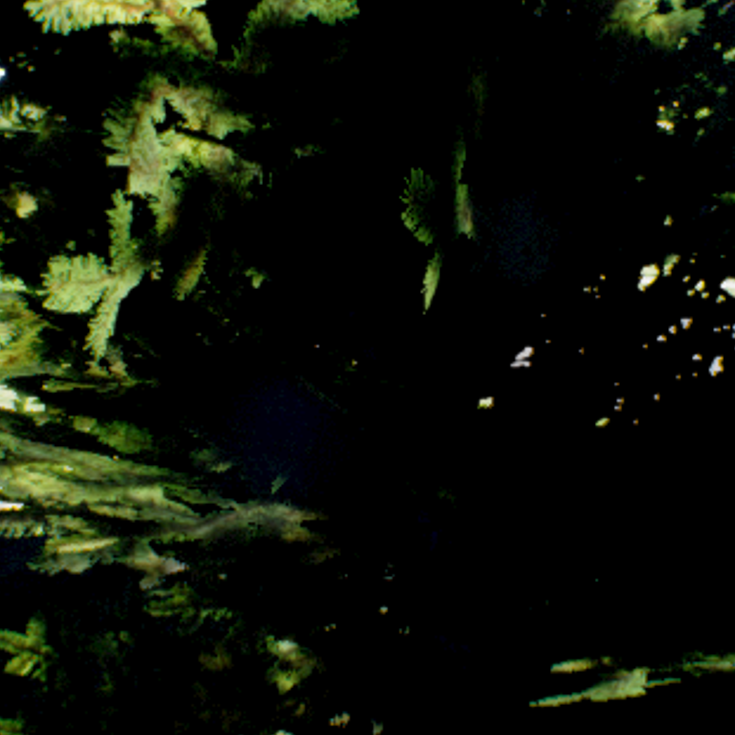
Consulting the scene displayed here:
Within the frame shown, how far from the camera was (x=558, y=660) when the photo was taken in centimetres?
305

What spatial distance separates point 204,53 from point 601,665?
5.82 feet

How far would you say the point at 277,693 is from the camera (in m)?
4.57

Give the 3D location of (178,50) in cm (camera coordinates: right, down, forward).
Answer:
(-41, -70, 165)

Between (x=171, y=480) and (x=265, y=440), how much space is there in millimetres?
307

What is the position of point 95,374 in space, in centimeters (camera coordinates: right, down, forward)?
(-92, 1, 266)

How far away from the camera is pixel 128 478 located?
231 centimetres

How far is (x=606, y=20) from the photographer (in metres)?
1.55

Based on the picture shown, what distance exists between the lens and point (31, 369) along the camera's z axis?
8.47 ft

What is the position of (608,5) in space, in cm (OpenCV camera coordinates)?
(51, -76, 152)

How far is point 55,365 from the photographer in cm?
179

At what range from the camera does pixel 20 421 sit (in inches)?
106

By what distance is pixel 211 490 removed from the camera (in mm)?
2406

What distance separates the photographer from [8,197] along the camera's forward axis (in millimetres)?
3083
